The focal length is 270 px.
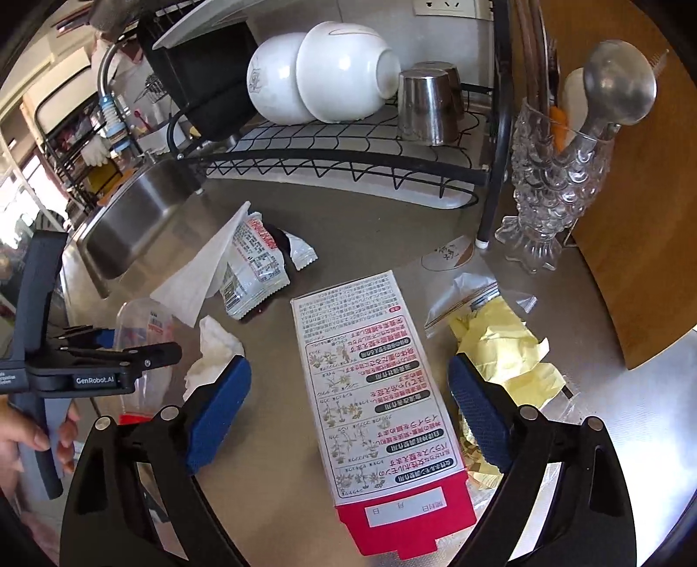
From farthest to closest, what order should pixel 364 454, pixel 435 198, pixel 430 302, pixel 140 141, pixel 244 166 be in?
pixel 140 141 → pixel 244 166 → pixel 435 198 → pixel 430 302 → pixel 364 454

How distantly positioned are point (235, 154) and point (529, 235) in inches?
11.51

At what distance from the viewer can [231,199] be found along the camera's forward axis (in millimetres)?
332

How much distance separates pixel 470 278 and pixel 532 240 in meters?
0.096

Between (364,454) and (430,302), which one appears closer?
(364,454)

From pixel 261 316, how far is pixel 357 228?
4.72 inches

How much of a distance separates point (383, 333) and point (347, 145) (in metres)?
0.236

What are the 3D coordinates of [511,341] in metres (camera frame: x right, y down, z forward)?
(0.077, 0.026, 0.108)

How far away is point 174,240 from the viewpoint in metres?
0.314

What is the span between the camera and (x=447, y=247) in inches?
6.33

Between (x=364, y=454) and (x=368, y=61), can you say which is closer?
(x=364, y=454)

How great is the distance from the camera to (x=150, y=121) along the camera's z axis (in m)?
0.568

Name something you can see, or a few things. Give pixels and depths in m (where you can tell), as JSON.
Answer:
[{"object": "wooden board", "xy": [632, 218]}, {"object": "steel counter", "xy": [269, 489], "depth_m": 0.138}, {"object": "glass fish-shaped utensil holder", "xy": [553, 183]}, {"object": "black dish rack", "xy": [348, 160], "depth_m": 0.193}]

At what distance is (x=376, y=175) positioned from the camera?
236 mm

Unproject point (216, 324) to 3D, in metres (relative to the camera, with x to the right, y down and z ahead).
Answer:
(-0.104, 0.030, 0.193)

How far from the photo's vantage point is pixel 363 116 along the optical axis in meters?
0.293

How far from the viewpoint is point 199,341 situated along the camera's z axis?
0.700ft

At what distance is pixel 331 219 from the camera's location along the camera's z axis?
26.4 cm
